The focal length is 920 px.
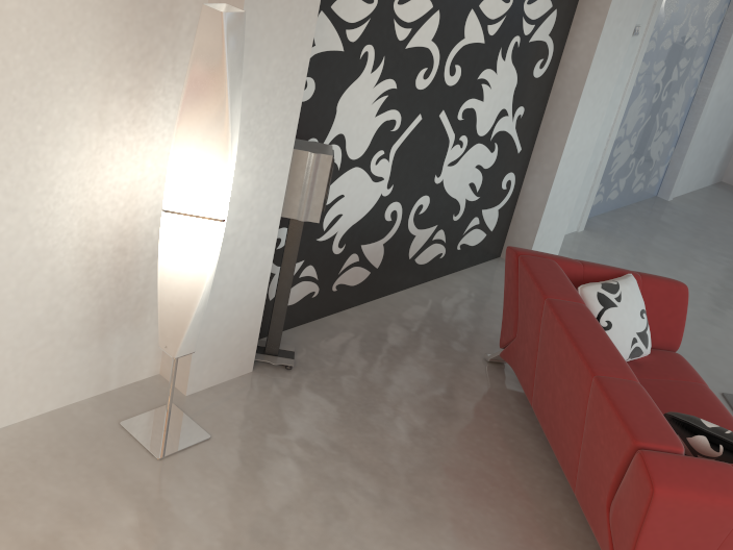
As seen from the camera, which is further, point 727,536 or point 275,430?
point 275,430

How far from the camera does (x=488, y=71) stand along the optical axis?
5118 millimetres

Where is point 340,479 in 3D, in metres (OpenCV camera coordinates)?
(-0.11, 0.84, 3.82)

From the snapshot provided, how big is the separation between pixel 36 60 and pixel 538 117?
3496 millimetres

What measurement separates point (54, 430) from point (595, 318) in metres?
2.30

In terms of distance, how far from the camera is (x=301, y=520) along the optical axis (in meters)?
3.56

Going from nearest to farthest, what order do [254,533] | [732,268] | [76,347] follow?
[254,533], [76,347], [732,268]

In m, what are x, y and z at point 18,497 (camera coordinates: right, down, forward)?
(-1.28, 0.82, 3.32)

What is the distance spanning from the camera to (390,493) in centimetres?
382

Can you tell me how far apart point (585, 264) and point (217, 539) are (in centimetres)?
224

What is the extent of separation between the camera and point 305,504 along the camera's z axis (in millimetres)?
3642

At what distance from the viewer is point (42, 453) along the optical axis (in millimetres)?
3556

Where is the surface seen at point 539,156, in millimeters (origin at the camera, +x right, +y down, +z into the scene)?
(1083, -742, 5878)

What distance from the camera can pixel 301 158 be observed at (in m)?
3.99

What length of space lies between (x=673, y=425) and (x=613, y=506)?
0.37 meters

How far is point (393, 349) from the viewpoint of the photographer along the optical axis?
15.9ft

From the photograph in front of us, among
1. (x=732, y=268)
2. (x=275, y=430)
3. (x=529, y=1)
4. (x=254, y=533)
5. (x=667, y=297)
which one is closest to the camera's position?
(x=254, y=533)

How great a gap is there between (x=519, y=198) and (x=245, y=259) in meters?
2.59

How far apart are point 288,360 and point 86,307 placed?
112cm

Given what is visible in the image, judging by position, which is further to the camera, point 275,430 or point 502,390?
point 502,390

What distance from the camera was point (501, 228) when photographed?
6060mm

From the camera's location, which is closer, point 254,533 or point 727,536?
point 727,536

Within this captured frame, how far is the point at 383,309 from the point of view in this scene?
17.1ft
